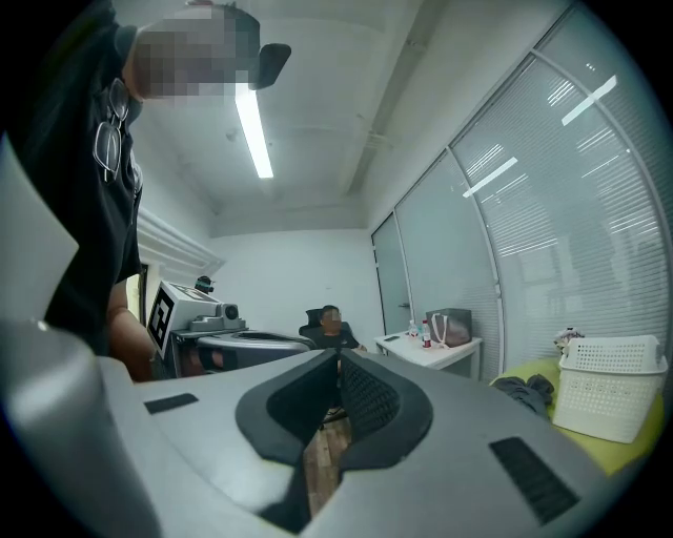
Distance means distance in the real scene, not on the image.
distance between the point at column 220, row 219 and the point at column 363, row 243 = 289 cm
depth to the point at column 220, row 219 = 266 cm
lens-to-point at column 281, row 268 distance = 265 cm
d_depth(the point at column 363, row 243, the point at column 407, row 316) = 99 cm
the point at column 304, row 224 compared to the point at column 266, row 326, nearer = the point at column 266, row 326
distance from camera to the point at column 202, row 190 = 215 cm
